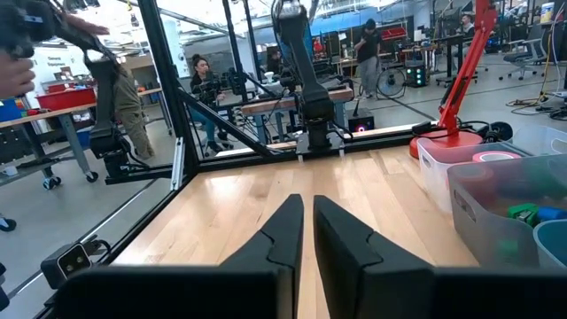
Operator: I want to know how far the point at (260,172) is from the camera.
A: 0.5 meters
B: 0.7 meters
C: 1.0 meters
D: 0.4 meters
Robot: B
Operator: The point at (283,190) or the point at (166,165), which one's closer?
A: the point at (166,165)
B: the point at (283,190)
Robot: B
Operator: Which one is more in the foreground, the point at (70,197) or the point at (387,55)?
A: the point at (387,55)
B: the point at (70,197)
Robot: B
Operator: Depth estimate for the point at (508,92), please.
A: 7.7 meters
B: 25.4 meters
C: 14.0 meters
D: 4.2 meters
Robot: D
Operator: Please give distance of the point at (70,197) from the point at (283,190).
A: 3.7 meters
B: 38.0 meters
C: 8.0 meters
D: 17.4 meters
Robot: A
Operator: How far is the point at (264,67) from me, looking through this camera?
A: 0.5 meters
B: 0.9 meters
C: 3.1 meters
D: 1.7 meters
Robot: C
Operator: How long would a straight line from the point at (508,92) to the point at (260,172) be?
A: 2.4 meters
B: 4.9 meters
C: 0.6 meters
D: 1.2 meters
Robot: B
